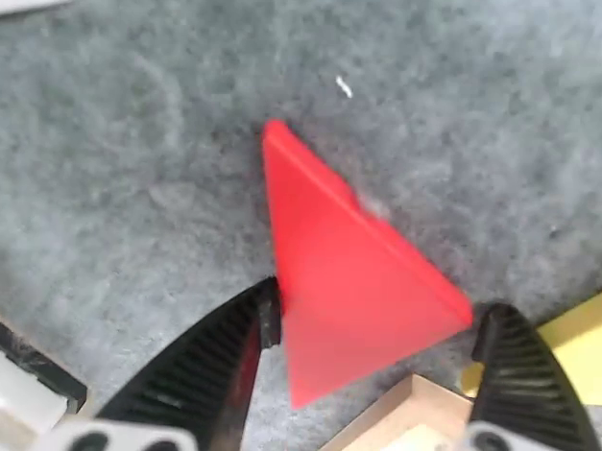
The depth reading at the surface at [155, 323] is 148 millimetres.
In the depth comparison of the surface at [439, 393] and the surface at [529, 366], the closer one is the surface at [529, 366].
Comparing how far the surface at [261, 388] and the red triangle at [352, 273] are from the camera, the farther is the surface at [261, 388].
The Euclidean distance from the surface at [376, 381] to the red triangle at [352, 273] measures 50 millimetres.
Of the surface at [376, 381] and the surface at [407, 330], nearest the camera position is the surface at [407, 330].
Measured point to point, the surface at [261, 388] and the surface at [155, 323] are 44 millimetres apart.
